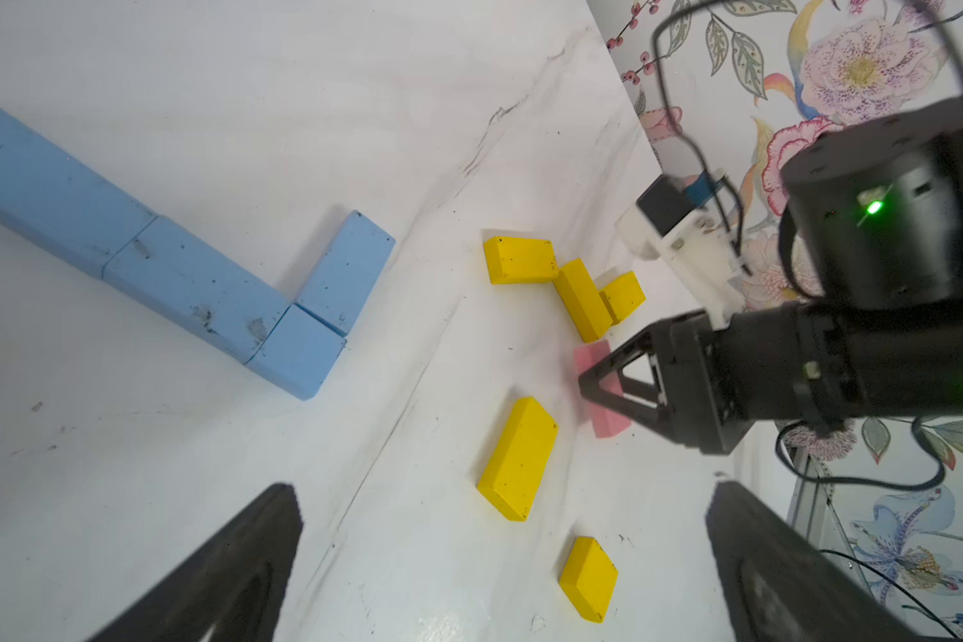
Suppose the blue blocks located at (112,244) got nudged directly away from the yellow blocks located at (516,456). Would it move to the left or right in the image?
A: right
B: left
B
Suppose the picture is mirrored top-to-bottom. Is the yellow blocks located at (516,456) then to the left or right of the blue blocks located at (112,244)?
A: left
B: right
B
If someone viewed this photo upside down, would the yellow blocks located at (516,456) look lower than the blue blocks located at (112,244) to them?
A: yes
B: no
B
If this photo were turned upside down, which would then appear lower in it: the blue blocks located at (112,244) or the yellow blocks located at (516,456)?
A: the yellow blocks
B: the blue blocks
B
